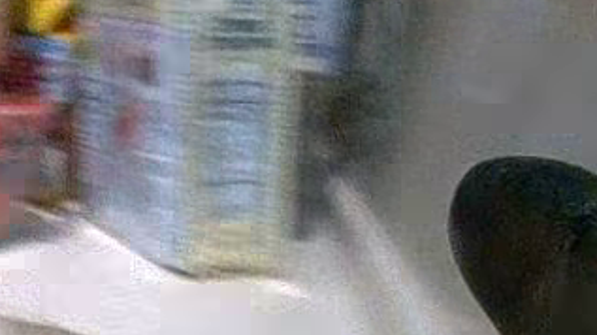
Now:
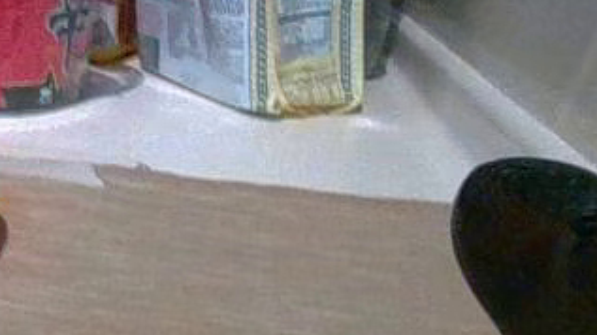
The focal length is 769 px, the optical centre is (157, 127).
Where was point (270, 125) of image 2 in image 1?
[190, 284]
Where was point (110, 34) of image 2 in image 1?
[55, 178]
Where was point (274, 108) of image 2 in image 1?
[195, 267]
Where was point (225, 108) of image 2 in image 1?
[150, 263]
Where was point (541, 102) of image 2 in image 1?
[424, 292]
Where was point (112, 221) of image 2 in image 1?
out of view
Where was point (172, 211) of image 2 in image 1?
out of view
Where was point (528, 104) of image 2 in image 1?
[416, 291]
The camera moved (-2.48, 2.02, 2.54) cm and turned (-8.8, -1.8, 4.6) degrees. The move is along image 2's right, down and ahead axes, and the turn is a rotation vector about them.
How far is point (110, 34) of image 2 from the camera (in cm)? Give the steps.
In image 1: (55, 178)
Lens distortion: small
Without the rotation = (55, 178) rotated by (8.8, 1.8, -4.6) degrees = (79, 67)
Parallax in y = 67 − 34 = 33 px
Pixels from centre = 67 − 127 = -60 px
Depth = (focal length × move down − pixels from centre × move ahead) / parallax = (769 × 2.02 − (-60) × 2.54) / 33 = (1553.38 − (-152.4)) / 33 = 1705.78 / 33 = 51.7 cm
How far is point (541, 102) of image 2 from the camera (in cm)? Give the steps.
In image 1: (424, 292)
Lens distortion: small
Without the rotation = (424, 292) rotated by (8.8, 1.8, -4.6) degrees = (454, 150)
Parallax in x = 454 − 541 = -87 px
Pixels from centre = 454 − 157 = 297 px
Depth = (focal length × move right − pixels from centre × move ahead) / parallax = (769 × (-2.48) − 297 × 2.54) / (-87) = (-1907.12 − 754.38) / (-87) = -2661.5 / (-87) = 30.6 cm
